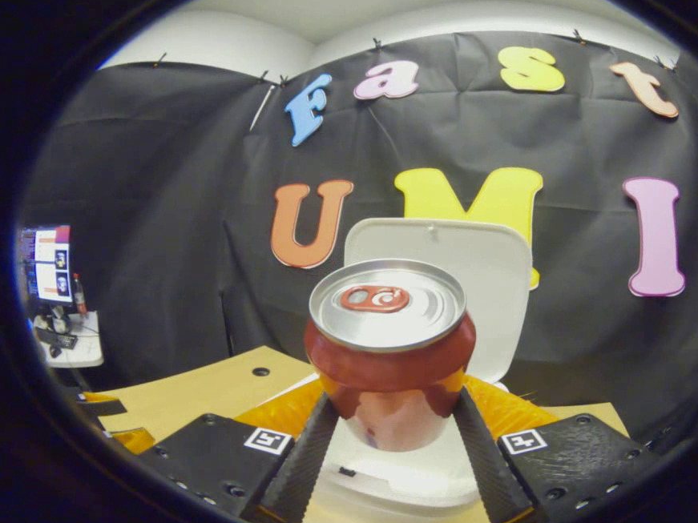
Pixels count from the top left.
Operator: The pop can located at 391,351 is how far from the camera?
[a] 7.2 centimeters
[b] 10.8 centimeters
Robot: a
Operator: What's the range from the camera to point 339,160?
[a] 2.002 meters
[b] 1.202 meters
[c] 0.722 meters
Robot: c
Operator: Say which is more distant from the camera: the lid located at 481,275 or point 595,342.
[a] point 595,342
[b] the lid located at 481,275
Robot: a
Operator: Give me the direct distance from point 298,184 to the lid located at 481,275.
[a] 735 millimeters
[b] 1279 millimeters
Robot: a
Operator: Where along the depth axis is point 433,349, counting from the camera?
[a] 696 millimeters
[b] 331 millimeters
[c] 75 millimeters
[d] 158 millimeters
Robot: c
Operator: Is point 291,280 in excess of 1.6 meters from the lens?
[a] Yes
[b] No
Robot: b
